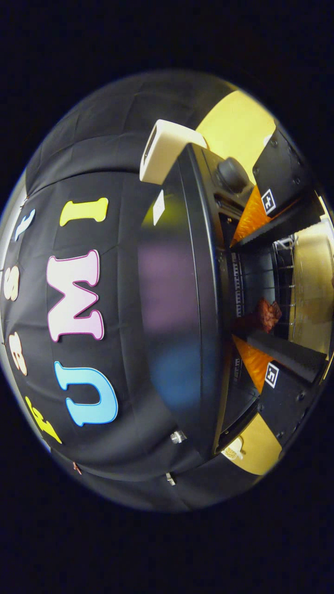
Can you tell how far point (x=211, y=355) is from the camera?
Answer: Point (x=211, y=355) sits 3.6 inches from the camera.
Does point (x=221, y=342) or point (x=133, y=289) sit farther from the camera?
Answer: In this photo, of point (x=221, y=342) and point (x=133, y=289), the more distant one is point (x=133, y=289).
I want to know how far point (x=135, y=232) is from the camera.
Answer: The camera is separated from point (x=135, y=232) by 23.9 inches.
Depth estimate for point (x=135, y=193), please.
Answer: The camera sees point (x=135, y=193) at a depth of 24.6 inches.
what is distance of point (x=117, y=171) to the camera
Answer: The range from the camera to point (x=117, y=171) is 23.4 inches.
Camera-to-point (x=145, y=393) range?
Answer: Judging by eye, point (x=145, y=393) is 21.6 inches from the camera.
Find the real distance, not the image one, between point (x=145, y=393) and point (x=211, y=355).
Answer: Point (x=145, y=393) and point (x=211, y=355) are 24.8 inches apart.
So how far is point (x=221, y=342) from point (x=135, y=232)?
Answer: The estimated distance from point (x=135, y=232) to point (x=221, y=342) is 25.0 inches.
